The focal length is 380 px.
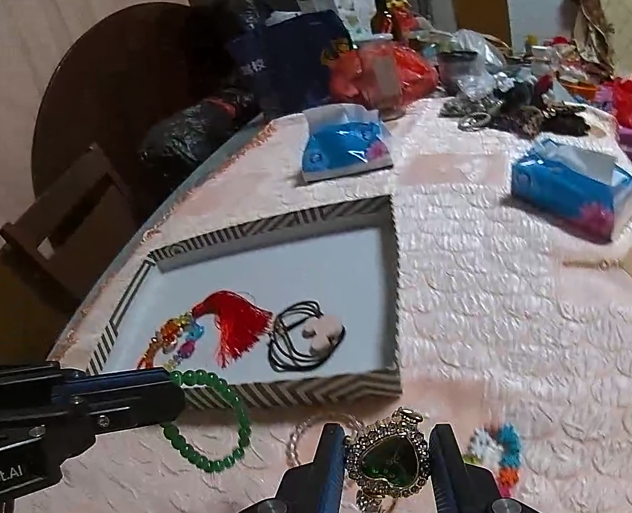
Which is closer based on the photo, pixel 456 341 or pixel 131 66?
pixel 456 341

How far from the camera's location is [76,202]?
2.926 ft

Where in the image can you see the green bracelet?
(202,461)

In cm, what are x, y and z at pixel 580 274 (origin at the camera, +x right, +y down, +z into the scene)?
(24.0, 0.6, 29.2)

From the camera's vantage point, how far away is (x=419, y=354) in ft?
0.926

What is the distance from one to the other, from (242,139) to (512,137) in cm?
62.6

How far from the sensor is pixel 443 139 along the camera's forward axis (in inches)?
23.02

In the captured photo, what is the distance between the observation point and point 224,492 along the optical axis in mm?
239

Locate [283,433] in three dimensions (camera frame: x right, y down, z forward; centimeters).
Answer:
(-2.7, 13.0, 26.4)

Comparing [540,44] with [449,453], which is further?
[540,44]

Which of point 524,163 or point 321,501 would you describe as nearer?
point 321,501

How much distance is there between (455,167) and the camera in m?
0.499

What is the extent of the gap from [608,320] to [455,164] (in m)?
0.317

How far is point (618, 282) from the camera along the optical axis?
0.270 meters

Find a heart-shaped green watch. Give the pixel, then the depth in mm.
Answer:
(390,460), 102 mm

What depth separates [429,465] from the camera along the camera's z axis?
98 mm

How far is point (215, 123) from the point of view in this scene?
1067 millimetres

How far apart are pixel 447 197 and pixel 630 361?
0.934 feet

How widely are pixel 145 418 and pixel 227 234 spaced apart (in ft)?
1.126
